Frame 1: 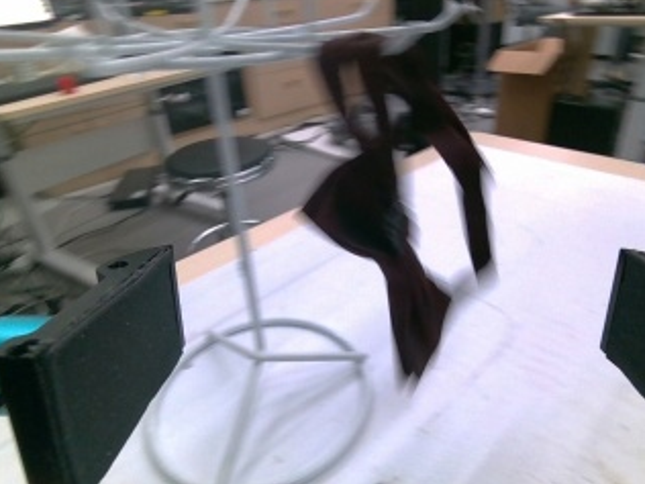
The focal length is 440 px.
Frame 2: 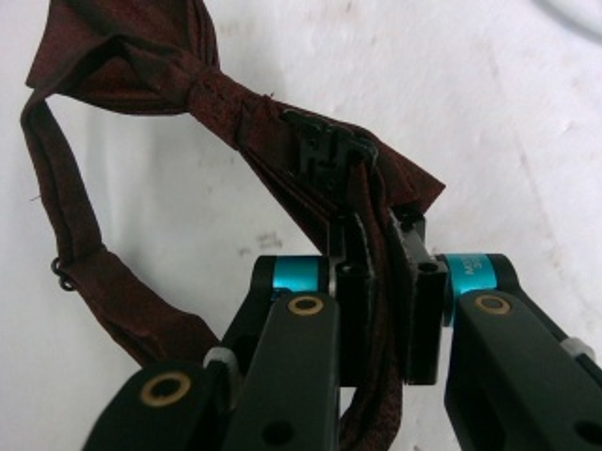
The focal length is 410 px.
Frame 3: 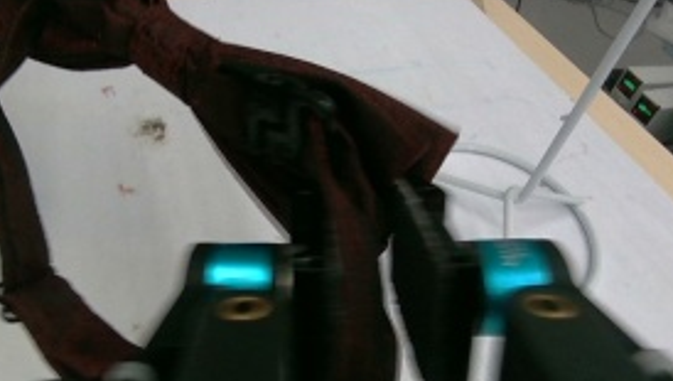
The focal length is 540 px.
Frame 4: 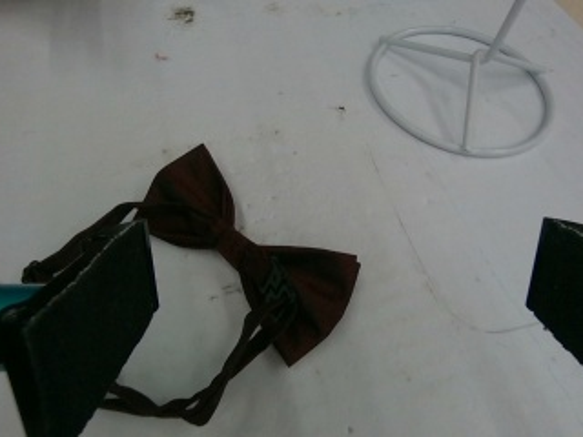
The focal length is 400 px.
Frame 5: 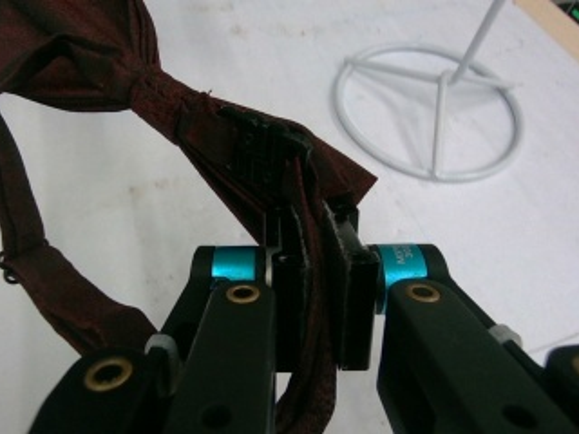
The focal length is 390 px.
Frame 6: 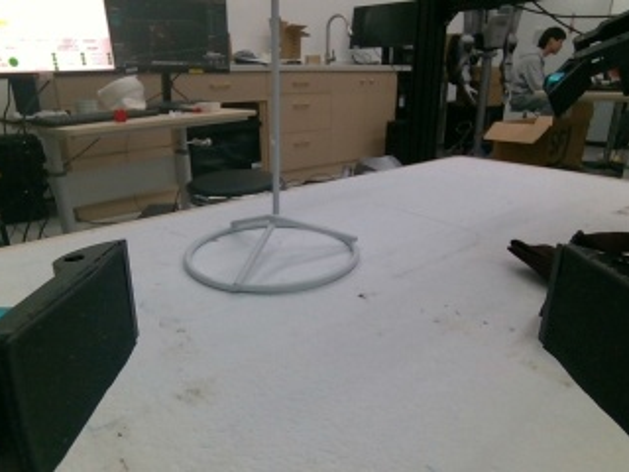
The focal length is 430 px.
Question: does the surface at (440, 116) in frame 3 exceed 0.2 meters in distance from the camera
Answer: Yes.

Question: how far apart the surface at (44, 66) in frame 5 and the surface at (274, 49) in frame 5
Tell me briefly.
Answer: Best guess: 0.240 meters.

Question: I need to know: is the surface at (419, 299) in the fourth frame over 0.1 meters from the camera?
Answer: Yes.

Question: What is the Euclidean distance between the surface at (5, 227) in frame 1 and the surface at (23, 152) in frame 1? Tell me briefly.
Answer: Just about 0.618 meters.

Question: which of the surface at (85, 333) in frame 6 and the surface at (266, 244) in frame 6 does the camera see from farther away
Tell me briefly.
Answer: The farther one is the surface at (266, 244) in frame 6.

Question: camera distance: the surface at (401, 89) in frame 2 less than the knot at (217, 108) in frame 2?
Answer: No.

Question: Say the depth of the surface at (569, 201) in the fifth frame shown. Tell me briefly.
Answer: Roughly 0.258 meters from the viewpoint.

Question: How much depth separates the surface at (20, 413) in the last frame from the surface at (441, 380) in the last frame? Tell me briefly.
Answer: By about 0.149 meters.

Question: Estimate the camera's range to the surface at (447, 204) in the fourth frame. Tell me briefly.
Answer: That's 0.233 meters.

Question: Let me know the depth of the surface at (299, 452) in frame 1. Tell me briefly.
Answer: It's 0.247 meters away.

